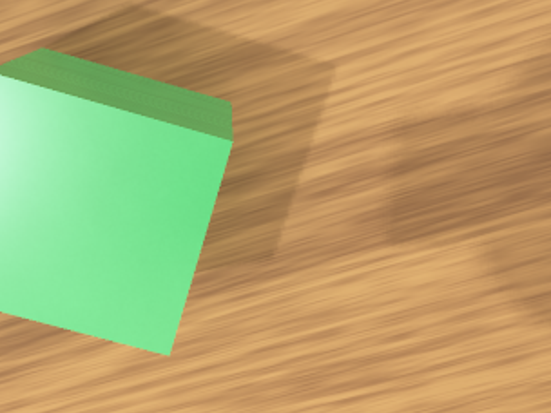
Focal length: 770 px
### Give the depth of the block @ (x=89, y=198) relative to the camera.
[1] 0.157 m
[2] 0.355 m
[3] 0.236 m
1

### From the spot at (x=29, y=241), how far is the block @ (x=89, y=198)?
[1] 0.068 m
[2] 0.139 m
[3] 0.033 m
[4] 0.016 m
4

### How far off is the spot at (x=435, y=133) from whoever took this picture?
[1] 0.446 m
[2] 0.210 m
[3] 0.099 m
[4] 0.047 m
2

### Order the spot at (x=29, y=241) and the spot at (x=303, y=44) by distance to the camera: which is closest?
[1] the spot at (x=29, y=241)
[2] the spot at (x=303, y=44)
1

### dist the spot at (x=339, y=307) to the spot at (x=98, y=325)?
[1] 0.054 m
[2] 0.178 m
[3] 0.080 m
[4] 0.120 m
3

### Report the depth difference of the spot at (x=298, y=261) with respect to the spot at (x=98, y=325).
[1] 0.052 m
[2] 0.027 m
1

